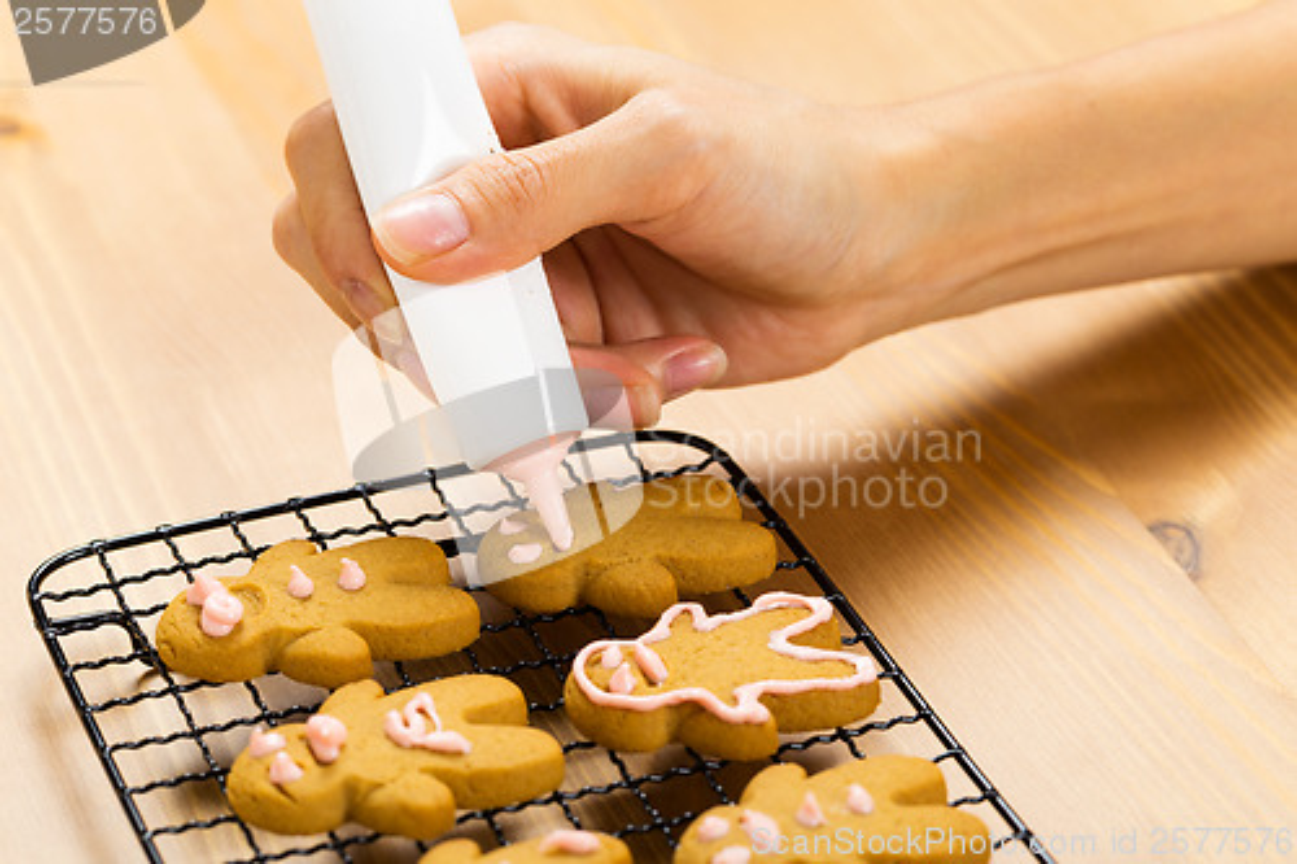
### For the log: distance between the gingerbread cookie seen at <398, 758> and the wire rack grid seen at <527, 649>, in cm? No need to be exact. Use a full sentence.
distance from the gingerbread cookie seen at <398, 758> to the wire rack grid seen at <527, 649> is roughly 6 centimeters

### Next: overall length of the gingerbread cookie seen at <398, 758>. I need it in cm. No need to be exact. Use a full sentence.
The length of the gingerbread cookie seen at <398, 758> is about 6 centimeters.

